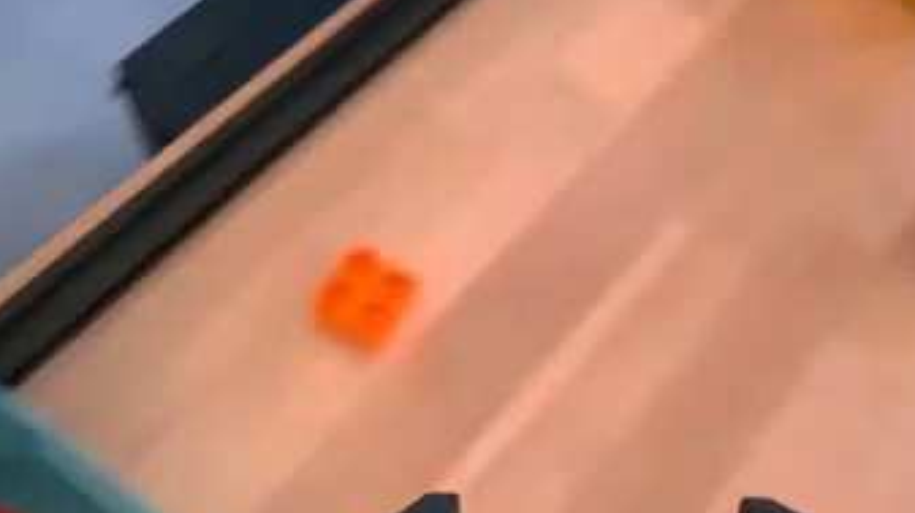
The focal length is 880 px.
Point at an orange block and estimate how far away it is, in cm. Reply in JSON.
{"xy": [367, 291], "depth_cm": 36.3}
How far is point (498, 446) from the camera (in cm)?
37.3
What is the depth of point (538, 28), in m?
0.45
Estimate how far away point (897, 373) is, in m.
0.43
